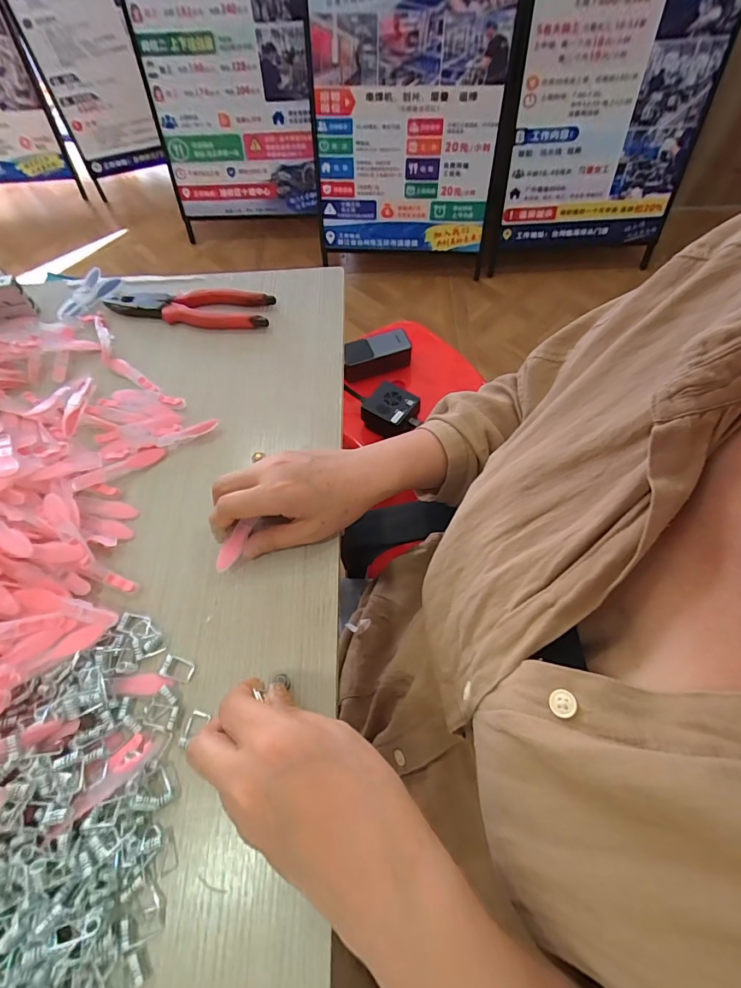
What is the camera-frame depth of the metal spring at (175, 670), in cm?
30.1
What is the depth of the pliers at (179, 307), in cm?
45.0
